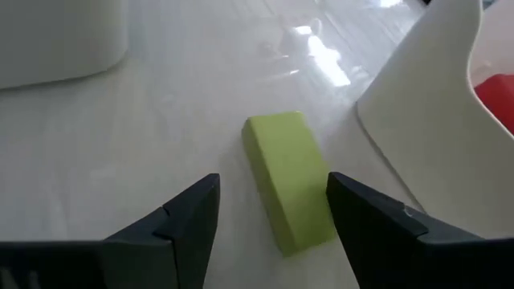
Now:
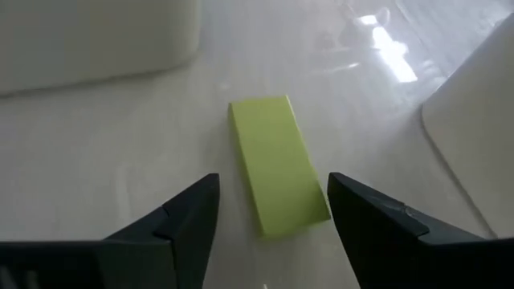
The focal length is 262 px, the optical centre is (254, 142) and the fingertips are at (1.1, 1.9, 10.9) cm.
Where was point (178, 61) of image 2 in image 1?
[104, 66]
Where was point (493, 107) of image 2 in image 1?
[418, 102]
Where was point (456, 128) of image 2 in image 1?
[388, 122]
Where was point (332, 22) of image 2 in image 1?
[271, 32]
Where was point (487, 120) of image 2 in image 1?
[414, 113]
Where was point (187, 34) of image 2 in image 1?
[112, 34]
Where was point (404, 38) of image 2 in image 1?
[336, 46]
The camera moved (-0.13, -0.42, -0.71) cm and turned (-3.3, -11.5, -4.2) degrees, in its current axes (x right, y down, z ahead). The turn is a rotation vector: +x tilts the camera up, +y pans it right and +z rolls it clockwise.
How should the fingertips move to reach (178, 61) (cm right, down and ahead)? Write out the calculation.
Match in image 1: (104, 66)
Lens distortion: small
Without the rotation = (104, 66) rotated by (3.3, 11.5, 4.2) degrees = (171, 48)
Parallax in y = 48 - 61 = -13 px
Pixels from centre = 48 - 142 = -94 px
Depth = (focal length * move down - pixels from centre * move ahead) / parallax = (262 * (-0.42) - (-94) * (-0.71)) / (-13) = (-110.04 - 66.74) / (-13) = -176.78 / (-13) = 13.6 cm
Right of the camera = (x - centre x) * depth / focal length = (178 - 254) * 13.6 / 262 = -3.9 cm
Down from the camera = (y - centre y) * depth / focal length = (61 - 142) * 13.6 / 262 = -4.2 cm
Offset = (right, down, depth) - fingertips = (-3.9, -4.2, 13.6) - (1.1, 1.9, 10.9) = (-5.0, -6.1, 2.7) cm
Is that point where the fingertips would close? no
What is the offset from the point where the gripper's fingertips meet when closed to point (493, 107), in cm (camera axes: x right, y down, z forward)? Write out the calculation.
Match in image 1: (418, 102)
Lens distortion: small, but there's too little parallax to triangulate reliably
Depth ≈ 11.4 cm
Right of the camera ≈ 10.6 cm
Down from the camera ≈ -1.5 cm
Offset = (right, down, depth) - fingertips = (10.6, -1.5, 11.4) - (1.1, 1.9, 10.9) = (9.5, -3.4, 0.5) cm
Is that point where the fingertips would close? no
